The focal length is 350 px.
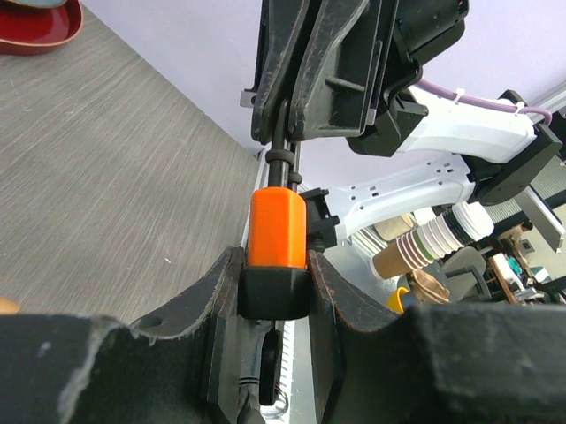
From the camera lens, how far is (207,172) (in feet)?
1.913

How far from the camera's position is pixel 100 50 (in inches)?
21.25

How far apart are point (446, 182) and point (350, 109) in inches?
13.11

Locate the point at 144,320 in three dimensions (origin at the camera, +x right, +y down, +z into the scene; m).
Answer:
(-0.029, 0.022, 0.071)

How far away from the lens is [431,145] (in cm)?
36.1

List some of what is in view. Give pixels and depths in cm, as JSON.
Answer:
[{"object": "thin dark key", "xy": [281, 159], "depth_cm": 12.9}]

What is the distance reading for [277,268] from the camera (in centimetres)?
11.0

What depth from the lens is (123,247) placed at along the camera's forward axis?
390 millimetres

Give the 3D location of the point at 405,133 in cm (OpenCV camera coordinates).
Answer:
(11.3, -7.4, 32.1)

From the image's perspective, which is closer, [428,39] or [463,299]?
[428,39]

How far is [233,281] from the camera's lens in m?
0.104

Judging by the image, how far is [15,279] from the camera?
29.5 cm

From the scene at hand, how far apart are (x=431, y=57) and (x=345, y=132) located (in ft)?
0.523

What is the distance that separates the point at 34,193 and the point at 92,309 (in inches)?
5.20

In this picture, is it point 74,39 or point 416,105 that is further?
point 74,39

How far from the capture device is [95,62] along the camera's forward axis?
0.518 m

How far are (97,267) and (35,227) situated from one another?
68 mm
